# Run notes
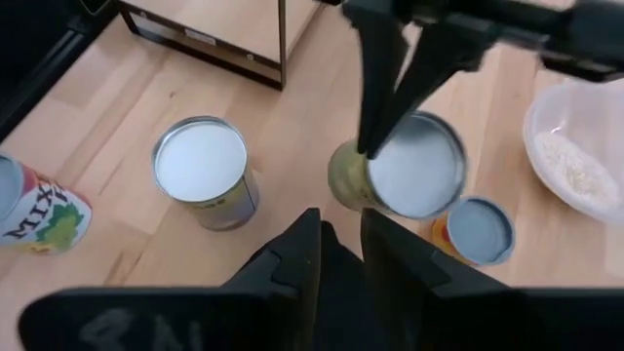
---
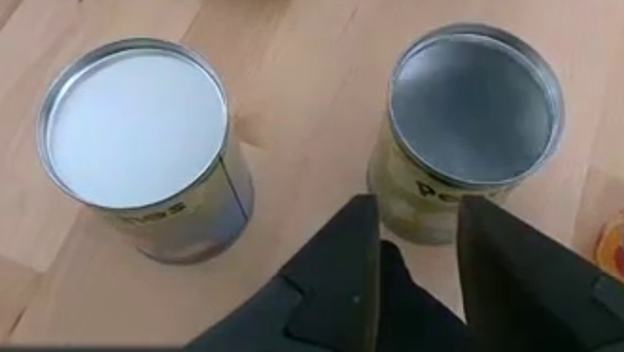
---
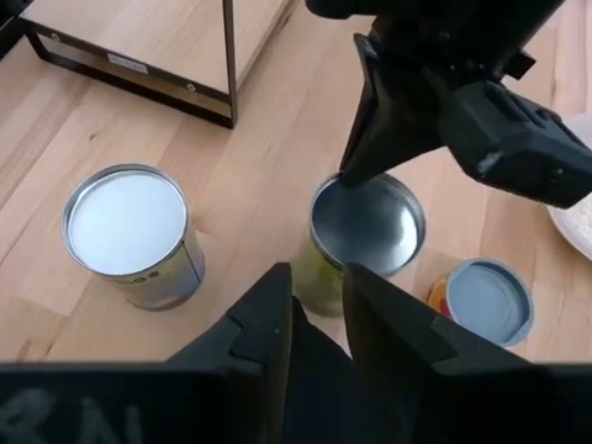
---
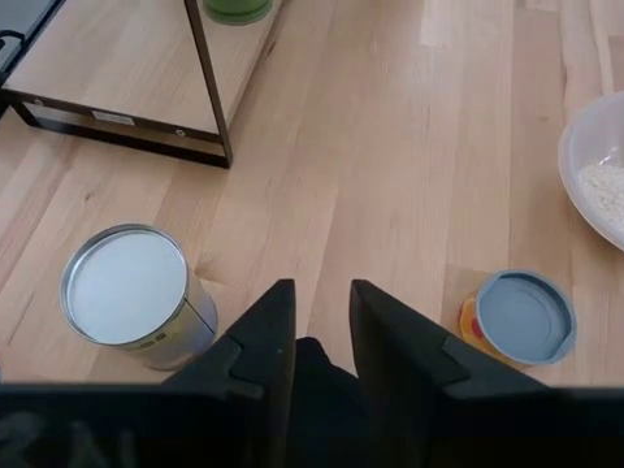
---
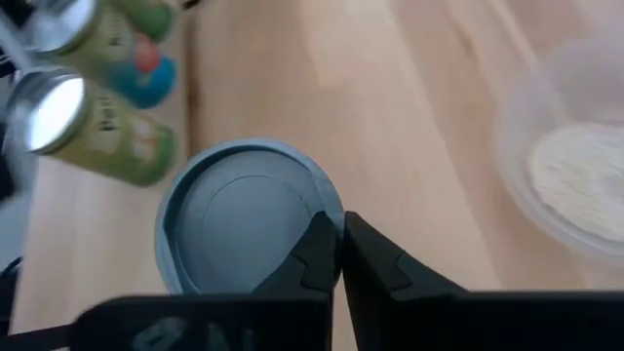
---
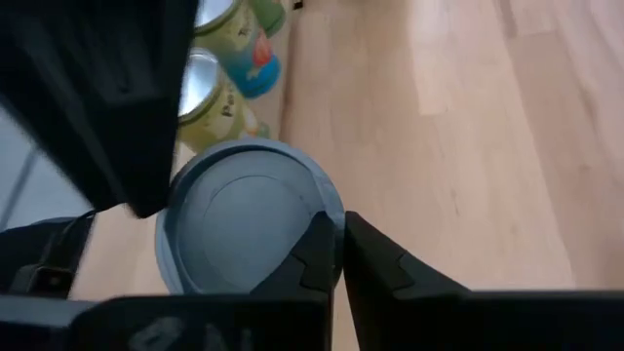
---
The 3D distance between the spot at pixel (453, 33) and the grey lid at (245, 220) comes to 347 mm.
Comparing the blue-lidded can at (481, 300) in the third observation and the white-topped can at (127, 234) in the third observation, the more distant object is the blue-lidded can.
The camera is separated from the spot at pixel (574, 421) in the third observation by 37 mm.
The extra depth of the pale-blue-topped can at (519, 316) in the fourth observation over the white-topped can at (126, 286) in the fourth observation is 70 mm.
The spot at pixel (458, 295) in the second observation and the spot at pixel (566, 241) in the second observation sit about 64 mm from each other.
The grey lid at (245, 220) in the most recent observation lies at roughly 113 mm from the camera.
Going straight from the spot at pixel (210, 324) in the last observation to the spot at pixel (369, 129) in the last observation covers 314 mm.
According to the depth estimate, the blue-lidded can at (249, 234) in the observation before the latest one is 112 mm from the camera.
